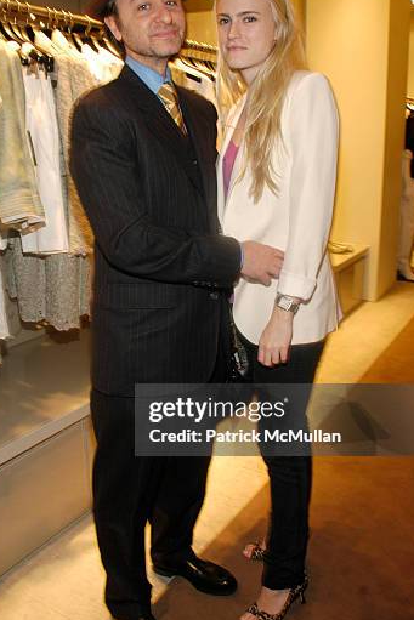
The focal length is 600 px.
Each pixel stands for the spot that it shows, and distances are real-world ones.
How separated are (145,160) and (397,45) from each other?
3.54m

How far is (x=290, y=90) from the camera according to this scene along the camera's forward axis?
1187mm

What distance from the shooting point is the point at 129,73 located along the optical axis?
121cm

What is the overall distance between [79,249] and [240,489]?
1.02 meters

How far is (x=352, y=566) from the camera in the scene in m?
1.78

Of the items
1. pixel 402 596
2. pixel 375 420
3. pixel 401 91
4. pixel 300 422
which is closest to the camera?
pixel 300 422

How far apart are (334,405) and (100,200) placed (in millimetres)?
1894

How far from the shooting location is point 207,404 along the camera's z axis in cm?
145

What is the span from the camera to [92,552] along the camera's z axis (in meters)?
1.85

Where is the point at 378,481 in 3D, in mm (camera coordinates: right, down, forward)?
(615, 615, 2199)

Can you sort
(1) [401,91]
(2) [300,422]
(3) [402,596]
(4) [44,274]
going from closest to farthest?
1. (2) [300,422]
2. (3) [402,596]
3. (4) [44,274]
4. (1) [401,91]

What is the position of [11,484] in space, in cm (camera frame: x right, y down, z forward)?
(-56, 50, 172)

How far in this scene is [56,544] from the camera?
1884 millimetres

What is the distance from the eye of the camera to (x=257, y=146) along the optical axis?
4.00ft

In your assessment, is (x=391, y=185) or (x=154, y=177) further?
(x=391, y=185)

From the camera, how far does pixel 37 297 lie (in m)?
1.98

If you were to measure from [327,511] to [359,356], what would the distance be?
1.46 metres

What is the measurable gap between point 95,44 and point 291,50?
99 cm

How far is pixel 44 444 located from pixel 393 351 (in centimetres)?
223

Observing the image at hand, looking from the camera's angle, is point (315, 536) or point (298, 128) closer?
point (298, 128)

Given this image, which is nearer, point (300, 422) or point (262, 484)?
point (300, 422)

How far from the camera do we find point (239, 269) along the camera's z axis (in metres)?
1.22

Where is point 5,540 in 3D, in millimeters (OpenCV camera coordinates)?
(-581, 664, 1737)
